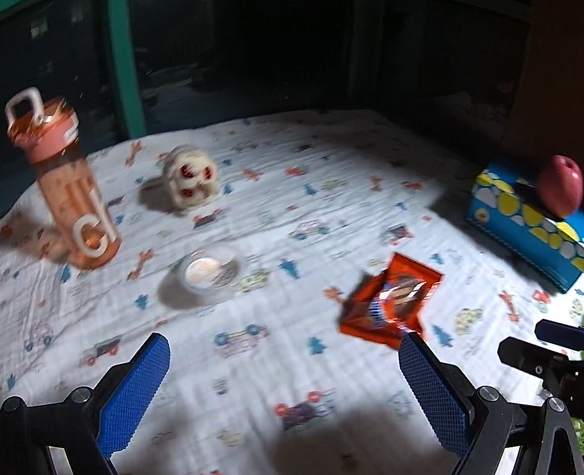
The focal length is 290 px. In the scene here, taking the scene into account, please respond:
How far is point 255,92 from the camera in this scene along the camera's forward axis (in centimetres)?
59.4

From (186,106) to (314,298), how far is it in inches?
18.40

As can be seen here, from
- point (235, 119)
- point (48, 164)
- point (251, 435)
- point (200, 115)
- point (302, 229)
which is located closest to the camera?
point (251, 435)

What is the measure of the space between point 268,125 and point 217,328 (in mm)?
493

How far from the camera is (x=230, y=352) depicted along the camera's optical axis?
9.50 inches

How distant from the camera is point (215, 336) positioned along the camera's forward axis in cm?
25.2

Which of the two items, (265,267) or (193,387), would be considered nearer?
(193,387)

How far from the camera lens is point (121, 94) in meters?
0.393

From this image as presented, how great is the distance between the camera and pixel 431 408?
75 mm

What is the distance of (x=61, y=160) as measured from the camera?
0.217 meters

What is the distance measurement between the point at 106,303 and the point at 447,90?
817mm

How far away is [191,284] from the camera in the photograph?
0.260m

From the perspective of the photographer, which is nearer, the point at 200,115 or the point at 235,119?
the point at 200,115

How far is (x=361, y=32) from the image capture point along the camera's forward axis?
24.77 inches

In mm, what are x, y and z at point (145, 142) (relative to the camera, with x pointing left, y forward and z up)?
(271, 461, 182)

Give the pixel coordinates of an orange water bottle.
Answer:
[66,186]

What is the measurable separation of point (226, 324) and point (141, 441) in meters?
0.141

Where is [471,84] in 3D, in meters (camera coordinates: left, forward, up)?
(-0.432, 0.511, 0.374)
